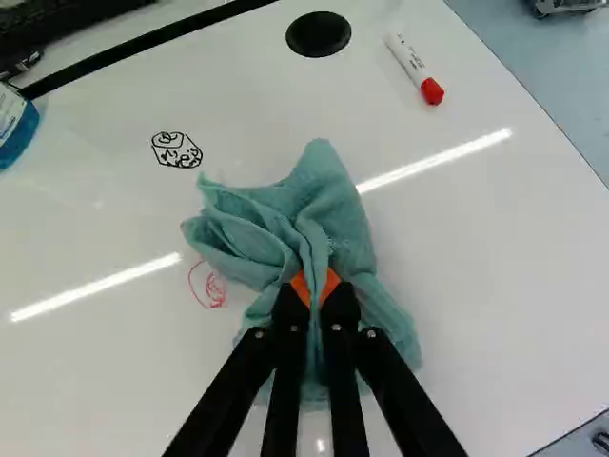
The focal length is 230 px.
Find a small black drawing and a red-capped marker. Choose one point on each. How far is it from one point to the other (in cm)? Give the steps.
Small black drawing: pixel (174, 149), depth ~ 27.2 cm
Red-capped marker: pixel (432, 90), depth ~ 25.3 cm
Gap across the image ~ 30.9 cm
Depth gap = 27.2 - 25.3 = 1.9 cm
Distance = sqrt(gap across the image**2 + depth gap**2) = sqrt(30.9**2 + 1.9**2) = 31.0 cm
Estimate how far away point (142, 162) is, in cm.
27.1
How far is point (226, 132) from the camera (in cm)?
27.4
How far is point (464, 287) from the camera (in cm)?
20.9
